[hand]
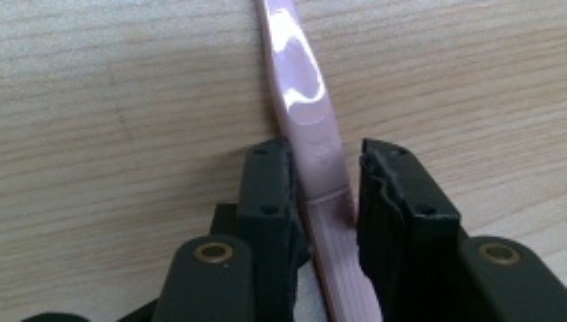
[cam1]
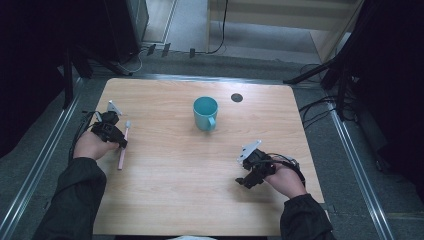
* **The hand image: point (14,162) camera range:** 3.9 in
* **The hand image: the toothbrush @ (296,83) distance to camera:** 4.0 in
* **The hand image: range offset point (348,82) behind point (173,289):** 1.9 in
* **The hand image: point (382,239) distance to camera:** 3.3 in
